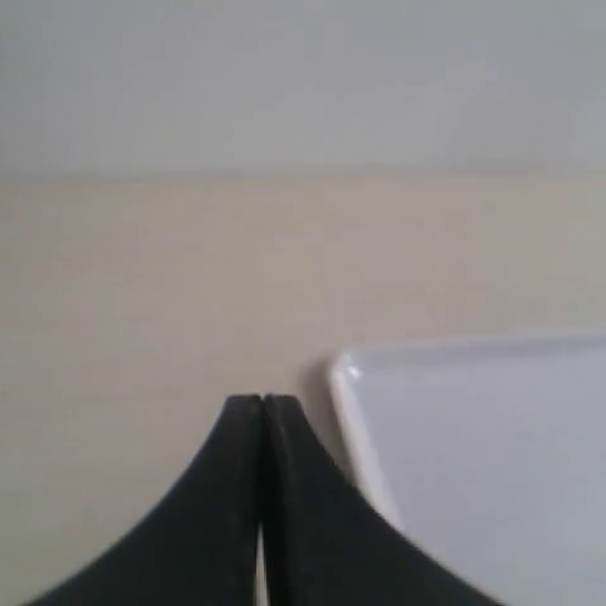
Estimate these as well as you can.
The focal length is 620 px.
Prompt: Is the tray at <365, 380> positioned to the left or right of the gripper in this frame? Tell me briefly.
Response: Measured against the claw, the tray at <365, 380> lies right.

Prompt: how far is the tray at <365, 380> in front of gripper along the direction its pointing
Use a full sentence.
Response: Along the gripper's pointing direction, the tray at <365, 380> lies ahead of the fingertips by 23.9 cm.

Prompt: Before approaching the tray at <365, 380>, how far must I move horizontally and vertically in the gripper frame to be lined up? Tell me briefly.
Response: It's 6.3 cm right and 12.6 cm down.

